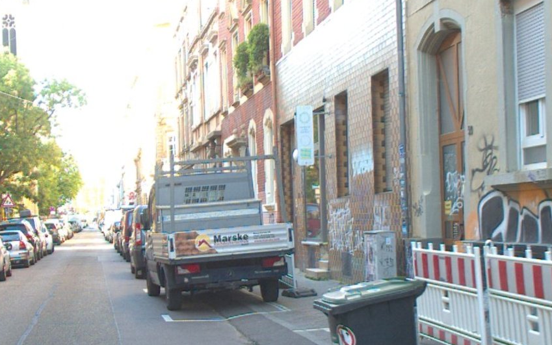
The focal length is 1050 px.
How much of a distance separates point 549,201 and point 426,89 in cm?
477

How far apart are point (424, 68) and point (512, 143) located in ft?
11.9

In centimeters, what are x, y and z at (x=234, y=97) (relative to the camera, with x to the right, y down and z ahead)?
(-148, -251, 3711)

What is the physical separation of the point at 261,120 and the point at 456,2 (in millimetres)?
17396

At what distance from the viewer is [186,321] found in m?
15.8

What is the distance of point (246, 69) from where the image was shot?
33.3 meters

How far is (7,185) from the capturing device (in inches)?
2990

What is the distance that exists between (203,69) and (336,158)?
25679 millimetres

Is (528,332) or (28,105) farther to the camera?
(28,105)

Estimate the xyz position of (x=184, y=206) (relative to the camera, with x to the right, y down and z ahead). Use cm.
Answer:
(-165, 58, 1893)

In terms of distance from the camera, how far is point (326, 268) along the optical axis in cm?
2260

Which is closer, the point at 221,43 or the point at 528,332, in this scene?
the point at 528,332

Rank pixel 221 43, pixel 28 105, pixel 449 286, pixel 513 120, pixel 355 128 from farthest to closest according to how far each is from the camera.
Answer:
pixel 28 105 > pixel 221 43 > pixel 355 128 > pixel 513 120 > pixel 449 286

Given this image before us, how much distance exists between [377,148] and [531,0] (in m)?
6.73

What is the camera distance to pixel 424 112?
53.4 ft

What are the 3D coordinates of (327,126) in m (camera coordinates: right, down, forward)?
(1.10, -0.94, 22.70)

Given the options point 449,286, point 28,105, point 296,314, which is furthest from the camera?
point 28,105

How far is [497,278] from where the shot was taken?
9.41 meters

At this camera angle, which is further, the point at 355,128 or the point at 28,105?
the point at 28,105

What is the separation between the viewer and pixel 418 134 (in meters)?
16.5

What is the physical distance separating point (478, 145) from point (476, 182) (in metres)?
0.48

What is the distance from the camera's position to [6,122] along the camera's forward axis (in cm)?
7229

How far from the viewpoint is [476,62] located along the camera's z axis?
13.9 meters
